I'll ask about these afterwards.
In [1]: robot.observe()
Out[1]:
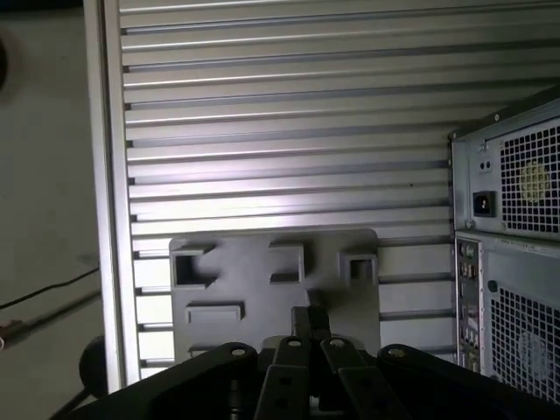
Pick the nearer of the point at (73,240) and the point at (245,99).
point at (245,99)

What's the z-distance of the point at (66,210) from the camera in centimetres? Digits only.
119.0

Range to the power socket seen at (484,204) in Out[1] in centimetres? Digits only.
31.9

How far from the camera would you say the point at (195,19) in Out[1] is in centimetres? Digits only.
36.1

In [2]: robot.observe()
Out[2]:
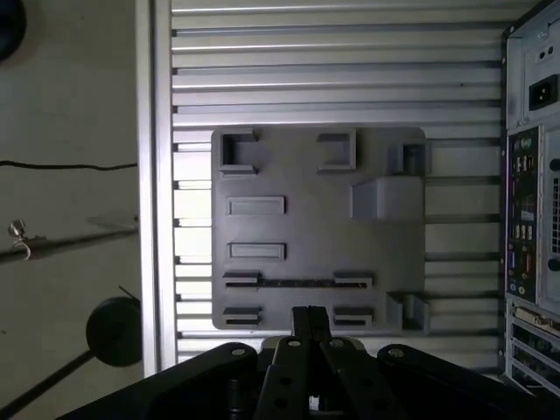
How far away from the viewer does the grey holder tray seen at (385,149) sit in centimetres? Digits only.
34.9

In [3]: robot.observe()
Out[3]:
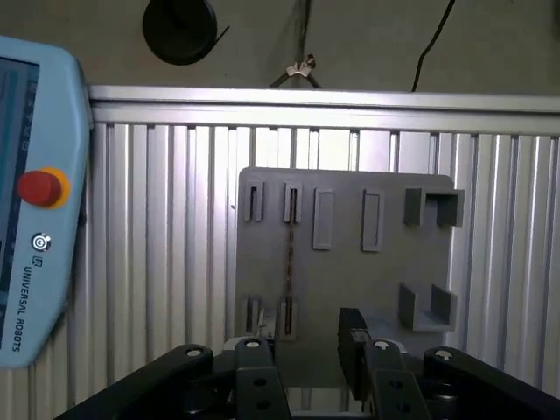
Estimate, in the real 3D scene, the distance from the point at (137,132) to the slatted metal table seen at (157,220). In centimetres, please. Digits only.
8.7

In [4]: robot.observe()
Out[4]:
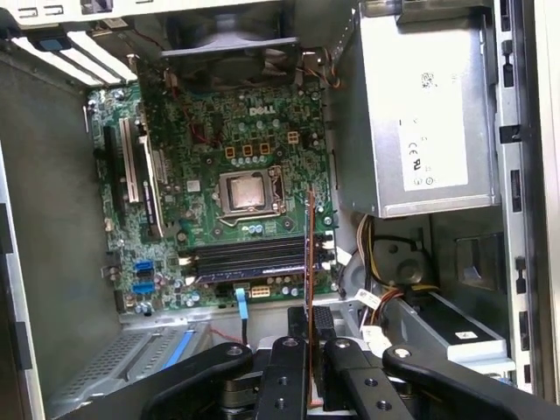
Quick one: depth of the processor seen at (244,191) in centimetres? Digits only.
36.4

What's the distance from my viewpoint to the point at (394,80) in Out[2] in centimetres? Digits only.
35.3

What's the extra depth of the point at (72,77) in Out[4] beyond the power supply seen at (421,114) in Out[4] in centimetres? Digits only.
10.5

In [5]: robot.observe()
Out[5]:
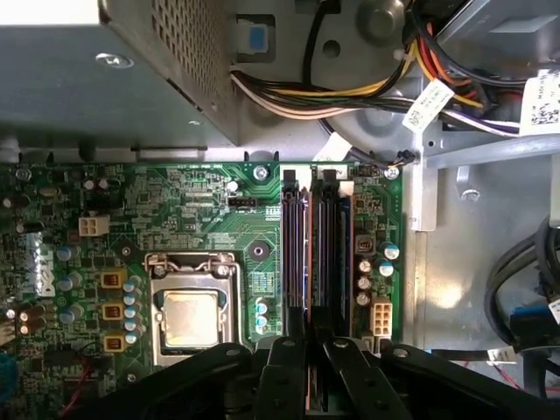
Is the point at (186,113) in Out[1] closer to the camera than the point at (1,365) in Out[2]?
Yes.

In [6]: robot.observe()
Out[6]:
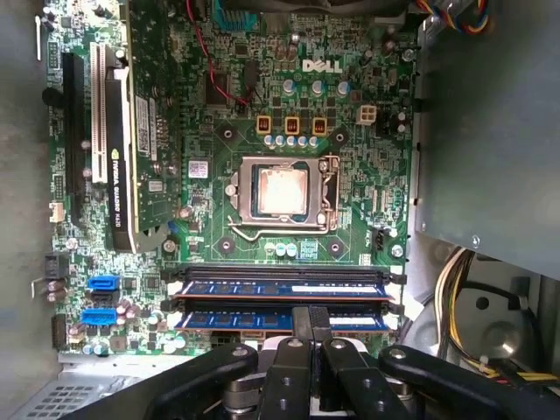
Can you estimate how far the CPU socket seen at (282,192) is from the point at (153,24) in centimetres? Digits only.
12.1

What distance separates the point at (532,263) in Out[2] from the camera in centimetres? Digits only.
30.2

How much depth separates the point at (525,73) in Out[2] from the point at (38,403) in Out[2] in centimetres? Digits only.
87.3

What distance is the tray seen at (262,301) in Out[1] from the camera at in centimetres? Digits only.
36.1

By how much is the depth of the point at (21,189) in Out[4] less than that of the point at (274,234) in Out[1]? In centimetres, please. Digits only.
10.2

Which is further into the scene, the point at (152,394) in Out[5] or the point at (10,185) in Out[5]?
point at (10,185) in Out[5]

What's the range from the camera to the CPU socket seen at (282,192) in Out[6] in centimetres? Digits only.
23.1

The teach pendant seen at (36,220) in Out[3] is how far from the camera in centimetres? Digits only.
30.4

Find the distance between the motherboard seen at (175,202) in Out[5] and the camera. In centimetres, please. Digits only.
19.3

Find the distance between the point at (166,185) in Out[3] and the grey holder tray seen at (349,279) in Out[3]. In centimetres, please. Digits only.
20.0

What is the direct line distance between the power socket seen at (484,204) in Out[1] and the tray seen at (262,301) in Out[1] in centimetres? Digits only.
23.5

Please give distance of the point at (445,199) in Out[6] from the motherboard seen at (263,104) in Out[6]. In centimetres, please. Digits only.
13.0

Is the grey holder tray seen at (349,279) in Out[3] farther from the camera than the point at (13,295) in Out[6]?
Yes.

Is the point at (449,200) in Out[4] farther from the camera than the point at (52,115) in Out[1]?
No.

